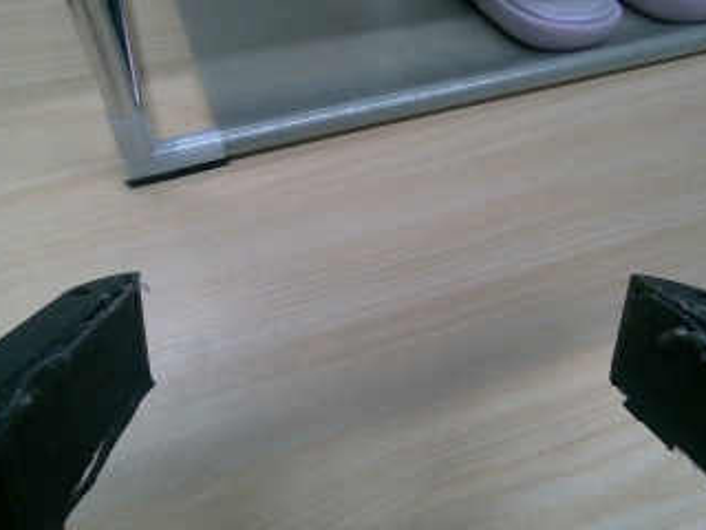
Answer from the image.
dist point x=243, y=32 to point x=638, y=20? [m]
About 0.198 m

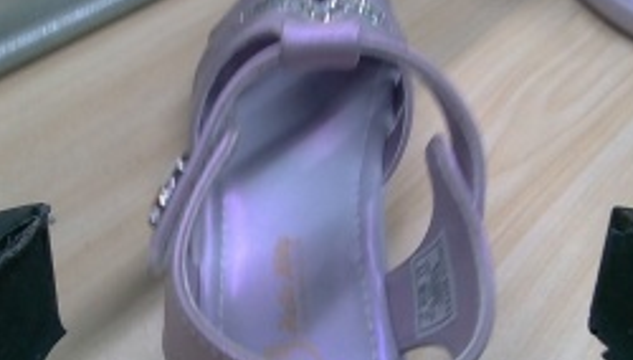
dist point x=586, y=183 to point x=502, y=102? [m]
About 0.044 m

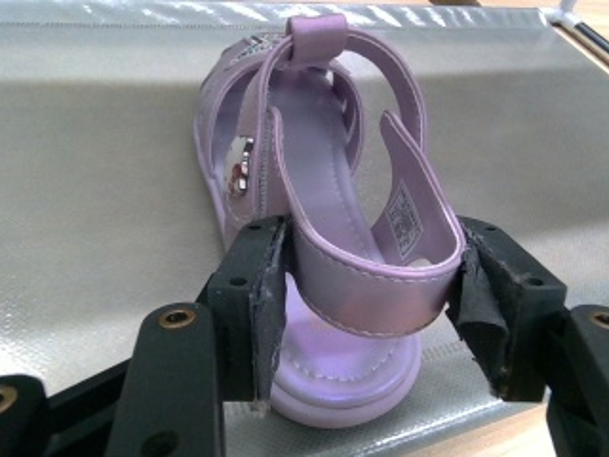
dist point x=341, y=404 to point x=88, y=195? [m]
About 0.124 m

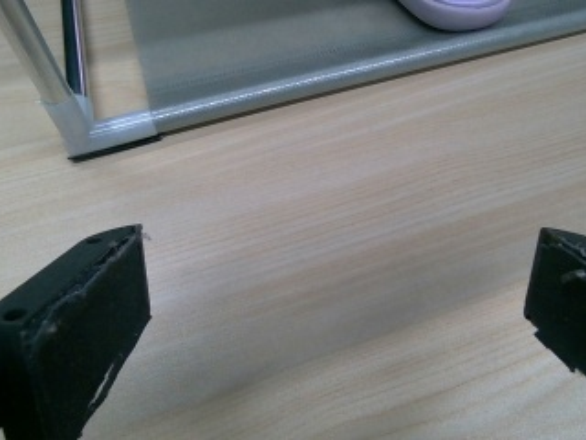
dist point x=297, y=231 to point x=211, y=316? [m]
About 0.043 m

